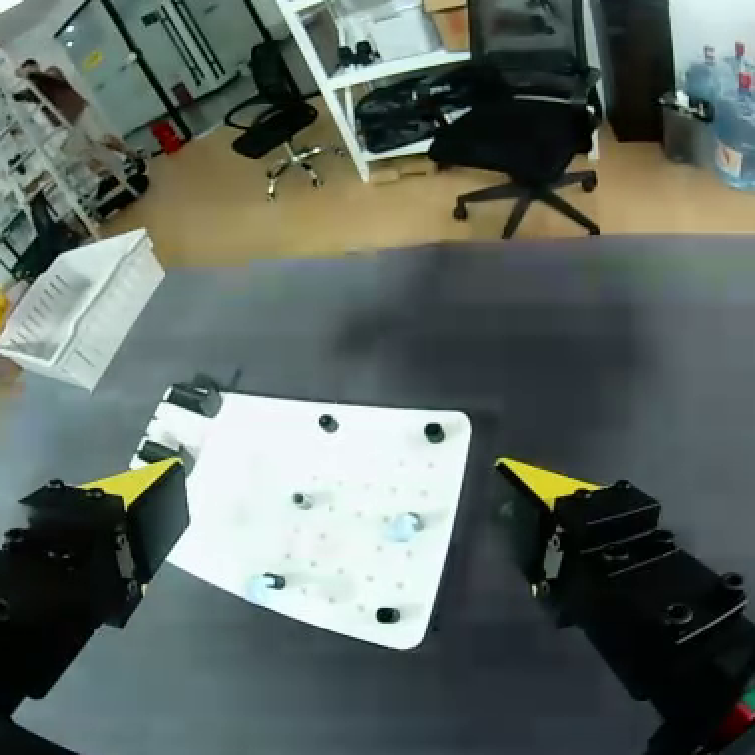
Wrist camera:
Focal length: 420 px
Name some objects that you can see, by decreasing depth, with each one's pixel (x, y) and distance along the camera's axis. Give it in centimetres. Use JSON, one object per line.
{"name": "black office chair", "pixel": [285, 114], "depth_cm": 215.3}
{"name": "cardboard box", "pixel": [411, 166], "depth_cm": 195.8}
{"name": "black bag", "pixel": [399, 114], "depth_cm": 179.8}
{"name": "white metal shelf", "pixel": [383, 68], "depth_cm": 154.7}
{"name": "white pegboard", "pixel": [337, 518], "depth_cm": 25.5}

